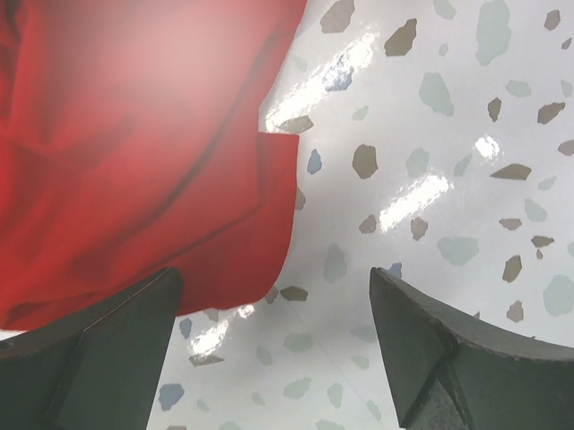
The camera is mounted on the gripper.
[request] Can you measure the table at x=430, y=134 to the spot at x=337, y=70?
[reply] approx. 53 mm
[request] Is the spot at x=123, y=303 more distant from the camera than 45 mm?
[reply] yes
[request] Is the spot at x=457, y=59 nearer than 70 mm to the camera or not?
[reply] no
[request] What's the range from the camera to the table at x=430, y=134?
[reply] approx. 164 mm
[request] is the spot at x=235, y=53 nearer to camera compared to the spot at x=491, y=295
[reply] yes
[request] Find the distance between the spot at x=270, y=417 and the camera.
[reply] approx. 190 mm
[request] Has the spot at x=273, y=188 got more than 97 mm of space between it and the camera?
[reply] yes
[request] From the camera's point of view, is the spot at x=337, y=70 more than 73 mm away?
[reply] yes
